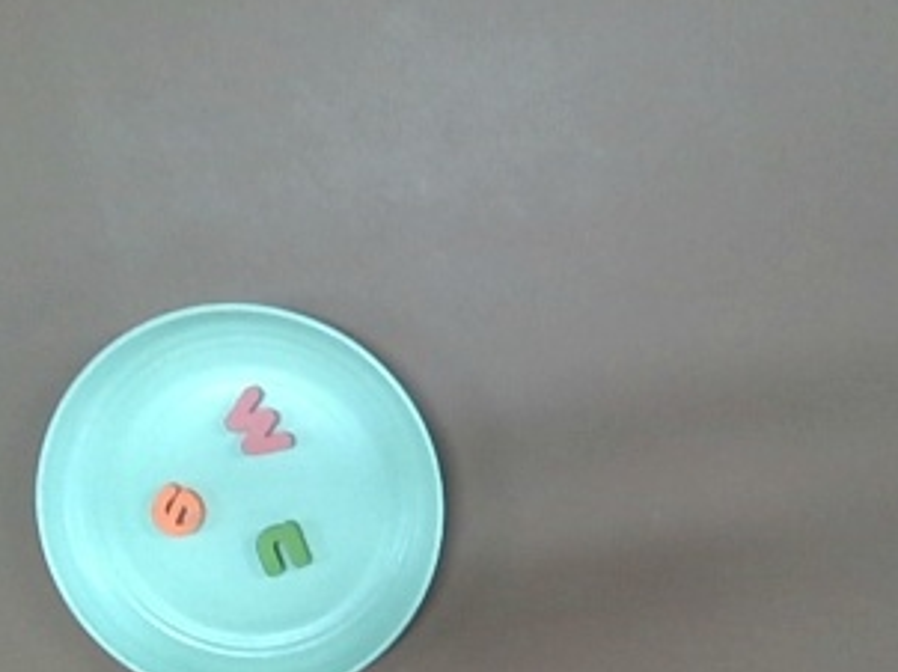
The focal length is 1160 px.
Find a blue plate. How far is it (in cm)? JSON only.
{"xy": [242, 477], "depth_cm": 57.8}
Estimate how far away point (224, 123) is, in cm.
55.3
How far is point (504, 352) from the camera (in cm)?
56.4
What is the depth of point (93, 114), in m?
0.554
